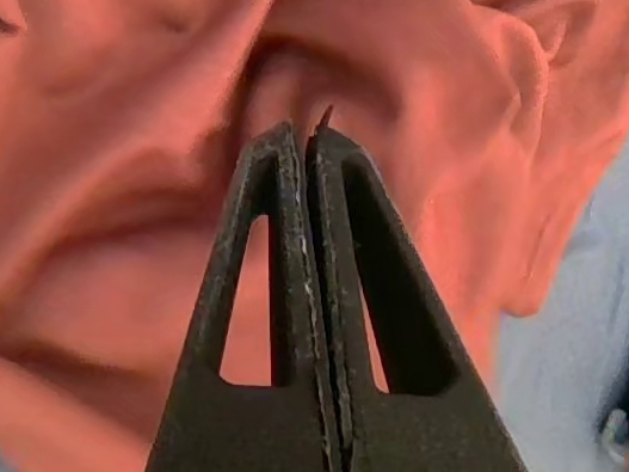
Taking depth into account, point [204, 102] and point [441, 139] are 78 mm apart.
Taking depth into account, point [57, 399] and point [147, 41] are 110 mm apart.
Taking depth into account, point [569, 188] and point [154, 258] are 258 mm apart.
